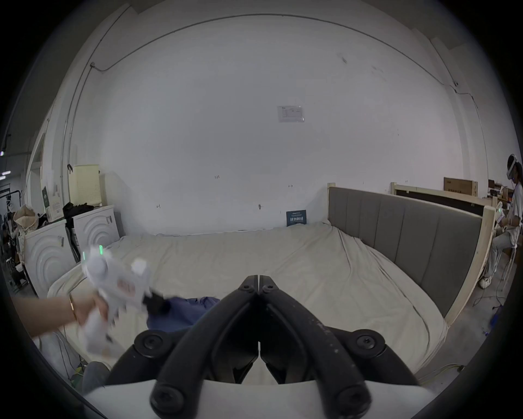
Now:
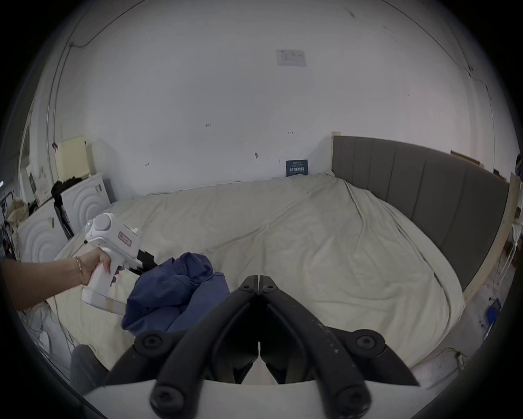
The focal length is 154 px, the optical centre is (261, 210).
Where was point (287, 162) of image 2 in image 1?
[287, 213]
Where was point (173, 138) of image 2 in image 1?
[184, 186]
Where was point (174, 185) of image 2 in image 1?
[183, 228]
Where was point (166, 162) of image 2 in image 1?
[176, 206]
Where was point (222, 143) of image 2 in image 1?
[229, 194]
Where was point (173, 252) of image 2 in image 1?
[188, 294]
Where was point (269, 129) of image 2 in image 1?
[271, 183]
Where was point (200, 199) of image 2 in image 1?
[208, 246]
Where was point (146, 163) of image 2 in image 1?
[157, 204]
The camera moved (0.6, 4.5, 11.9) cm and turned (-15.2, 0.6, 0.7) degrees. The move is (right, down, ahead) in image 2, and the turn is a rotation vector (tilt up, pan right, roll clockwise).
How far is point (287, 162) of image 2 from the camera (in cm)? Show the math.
Same point in image 1: (287, 213)
Lens distortion: small
Without the rotation = (287, 213) rotated by (15.2, -0.6, -0.7) degrees = (286, 171)
Shift in y = 171 - 162 = 9 px, too small to triangulate
Depth by eye ~ 115.7 cm
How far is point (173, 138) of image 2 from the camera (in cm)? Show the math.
Same point in image 1: (184, 186)
Lens distortion: too large to triangulate
Depth by eye ~ 103.0 cm
